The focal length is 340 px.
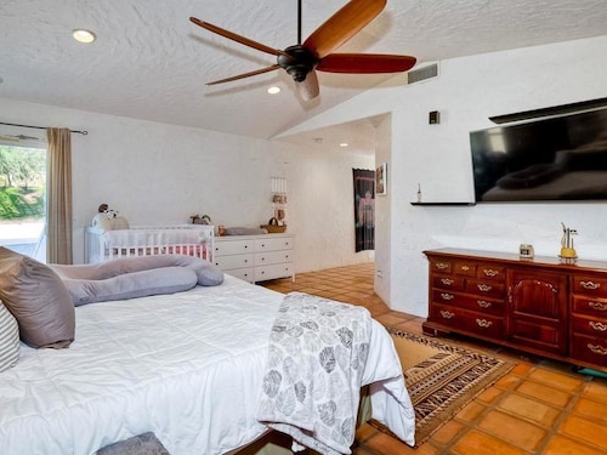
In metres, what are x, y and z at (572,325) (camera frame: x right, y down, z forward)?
(1.91, 0.70, 2.68)

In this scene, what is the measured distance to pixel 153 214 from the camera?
4459mm

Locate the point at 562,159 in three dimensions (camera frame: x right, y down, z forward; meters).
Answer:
(2.07, -0.55, 2.96)

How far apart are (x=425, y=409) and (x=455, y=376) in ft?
1.80

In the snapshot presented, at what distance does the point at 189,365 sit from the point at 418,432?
4.59 feet

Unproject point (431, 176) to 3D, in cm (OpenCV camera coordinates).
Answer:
(135, -55, 381)

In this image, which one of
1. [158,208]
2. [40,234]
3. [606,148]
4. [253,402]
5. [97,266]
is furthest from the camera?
[158,208]

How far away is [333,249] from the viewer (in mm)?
6864

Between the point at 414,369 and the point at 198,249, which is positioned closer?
the point at 414,369

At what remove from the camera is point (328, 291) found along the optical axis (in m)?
4.93

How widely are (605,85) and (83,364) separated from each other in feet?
12.7

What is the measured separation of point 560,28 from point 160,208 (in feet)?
14.6

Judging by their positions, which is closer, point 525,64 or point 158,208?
point 525,64

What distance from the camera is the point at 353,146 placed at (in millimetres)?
6511

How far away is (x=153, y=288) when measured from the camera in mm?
2032

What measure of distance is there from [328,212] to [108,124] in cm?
406

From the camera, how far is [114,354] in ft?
3.97

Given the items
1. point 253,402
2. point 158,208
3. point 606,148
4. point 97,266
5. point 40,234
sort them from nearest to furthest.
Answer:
1. point 253,402
2. point 97,266
3. point 606,148
4. point 40,234
5. point 158,208

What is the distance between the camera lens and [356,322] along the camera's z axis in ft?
5.22

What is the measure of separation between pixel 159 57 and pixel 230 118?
1.72 m

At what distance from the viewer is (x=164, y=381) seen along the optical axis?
1.08 metres

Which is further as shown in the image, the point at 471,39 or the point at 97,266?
the point at 471,39

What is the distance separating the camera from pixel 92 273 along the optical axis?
218cm
